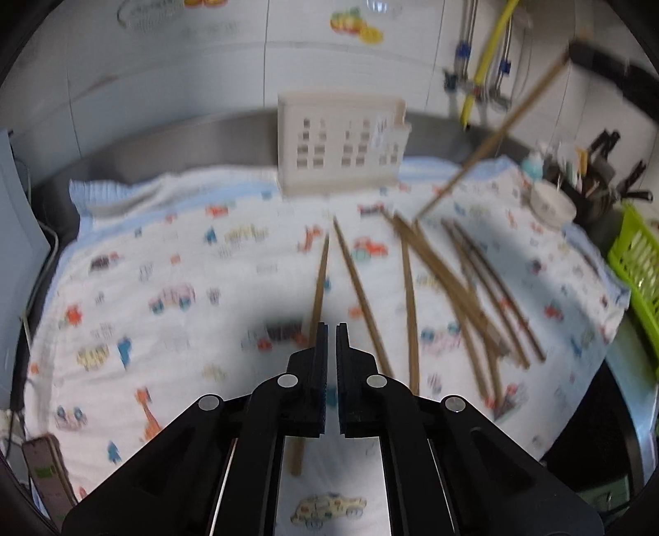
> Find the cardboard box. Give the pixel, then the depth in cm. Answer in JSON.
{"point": null, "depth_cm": null}
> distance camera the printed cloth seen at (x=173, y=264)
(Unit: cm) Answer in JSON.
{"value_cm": 24.3}
